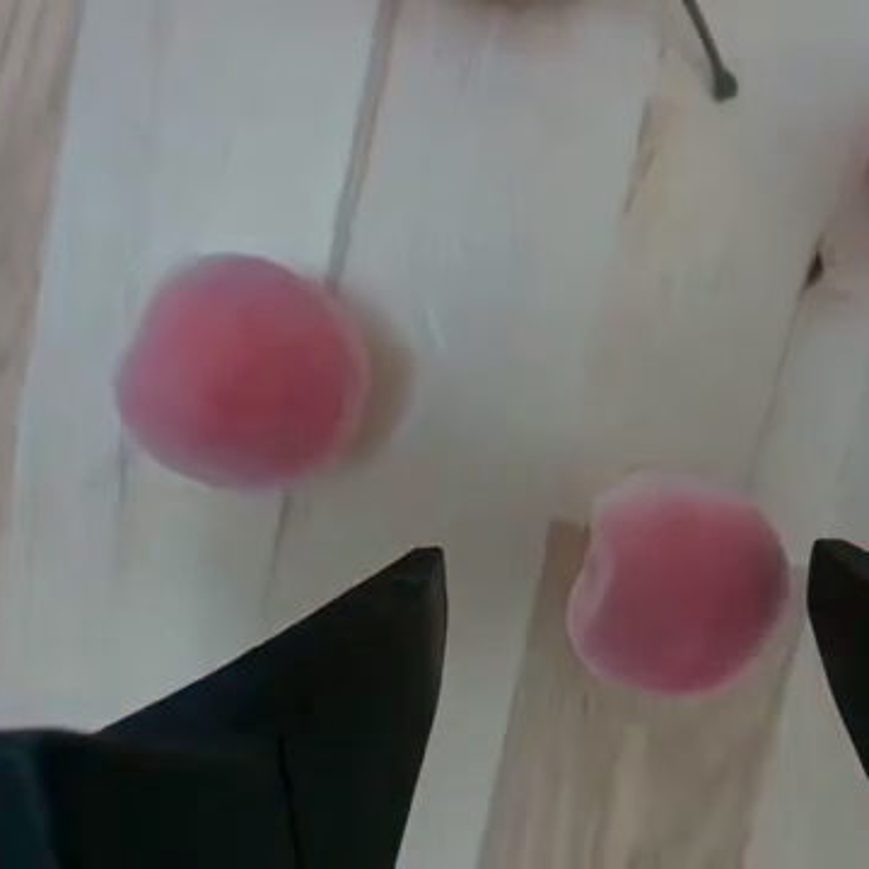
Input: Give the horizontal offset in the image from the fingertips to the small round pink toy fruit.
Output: 0.7cm right.
